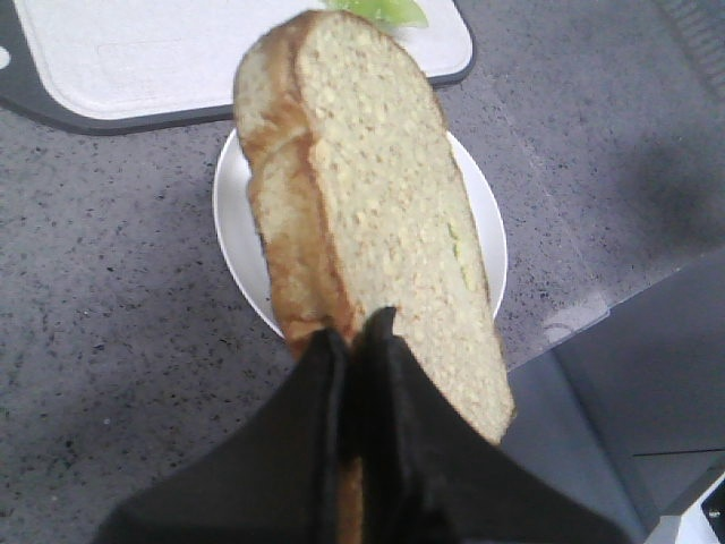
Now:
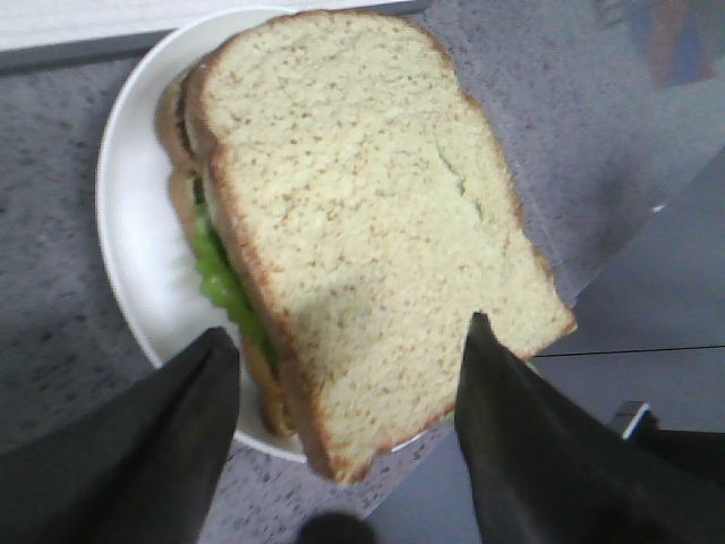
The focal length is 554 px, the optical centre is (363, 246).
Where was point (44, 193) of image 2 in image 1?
[186, 190]
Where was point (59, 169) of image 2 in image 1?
[196, 177]
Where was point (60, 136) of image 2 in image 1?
[198, 159]
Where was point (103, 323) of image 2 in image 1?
[214, 268]
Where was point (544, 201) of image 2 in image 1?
[576, 223]
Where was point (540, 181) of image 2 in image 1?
[573, 208]
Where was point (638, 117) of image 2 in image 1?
[689, 161]
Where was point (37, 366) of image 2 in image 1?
[175, 287]
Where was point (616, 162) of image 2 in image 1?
[662, 197]
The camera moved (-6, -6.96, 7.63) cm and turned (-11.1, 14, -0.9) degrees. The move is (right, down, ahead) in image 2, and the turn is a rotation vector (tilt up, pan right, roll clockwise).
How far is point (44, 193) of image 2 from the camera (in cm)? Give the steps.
Match in image 1: (186, 190)
Lens distortion: small
Without the rotation = (186, 190) rotated by (11.1, -14, 0.9) degrees = (10, 59)
Disparity in y = 59 - 193 = -134 px
Pixels from centre = 59 - 246 = -187 px
Depth = (focal length * move down - pixels from centre * move ahead) / disparity = (554 * (-6.96) - (-187) * 7.63) / (-134) = (-3855.84 - (-1426.81)) / (-134) = -2429.03 / (-134) = 18.1 cm
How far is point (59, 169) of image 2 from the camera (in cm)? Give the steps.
Match in image 1: (196, 177)
Lens distortion: small
Without the rotation = (196, 177) rotated by (11.1, -14, 0.9) degrees = (22, 44)
Disparity in y = 44 - 169 = -125 px
Pixels from centre = 44 - 246 = -202 px
Depth = (focal length * move down - pixels from centre * move ahead) / disparity = (554 * (-6.96) - (-202) * 7.63) / (-125) = (-3855.84 - (-1541.26)) / (-125) = -2314.58 / (-125) = 18.5 cm
